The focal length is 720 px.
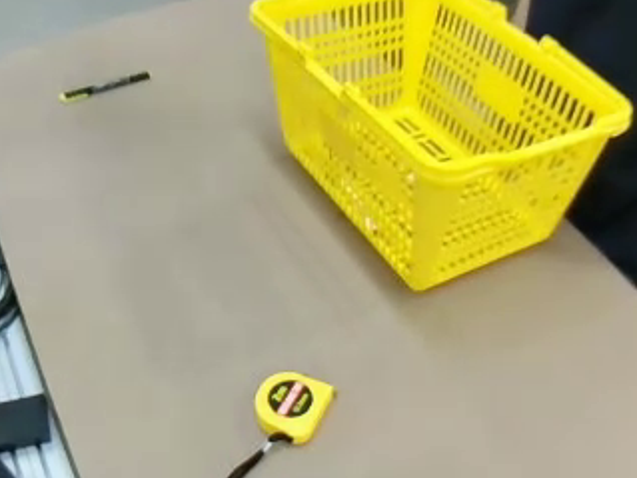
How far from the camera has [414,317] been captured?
70.1 centimetres

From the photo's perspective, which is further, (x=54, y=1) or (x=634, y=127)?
(x=54, y=1)

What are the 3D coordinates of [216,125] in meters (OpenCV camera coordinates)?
(-0.129, -0.149, 0.923)

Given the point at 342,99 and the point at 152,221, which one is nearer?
the point at 342,99

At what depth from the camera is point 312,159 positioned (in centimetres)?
81.6

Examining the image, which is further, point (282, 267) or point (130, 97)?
point (130, 97)

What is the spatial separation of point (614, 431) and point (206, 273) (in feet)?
1.413

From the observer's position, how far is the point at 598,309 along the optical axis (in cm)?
72.3

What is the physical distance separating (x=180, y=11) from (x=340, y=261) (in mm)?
629

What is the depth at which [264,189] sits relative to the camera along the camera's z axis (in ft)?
2.722

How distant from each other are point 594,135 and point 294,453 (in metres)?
0.388

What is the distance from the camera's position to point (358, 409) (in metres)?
0.623

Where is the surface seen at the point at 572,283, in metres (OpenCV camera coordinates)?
(0.274, 0.041, 0.747)

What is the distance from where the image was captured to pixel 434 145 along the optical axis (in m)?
0.894

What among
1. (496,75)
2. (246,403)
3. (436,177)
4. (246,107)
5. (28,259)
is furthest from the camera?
(246,107)

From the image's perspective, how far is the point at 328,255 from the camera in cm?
75.9

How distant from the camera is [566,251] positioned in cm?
78.2

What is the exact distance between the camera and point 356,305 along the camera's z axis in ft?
2.328

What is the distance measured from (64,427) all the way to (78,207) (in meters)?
0.296

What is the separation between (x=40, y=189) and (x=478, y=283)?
0.516 metres

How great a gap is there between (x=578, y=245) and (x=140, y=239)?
48.8 centimetres

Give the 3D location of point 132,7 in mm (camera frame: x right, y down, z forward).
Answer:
(-820, -1079, 3131)

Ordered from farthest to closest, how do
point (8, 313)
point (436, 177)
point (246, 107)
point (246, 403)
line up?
point (246, 107) > point (8, 313) > point (246, 403) > point (436, 177)
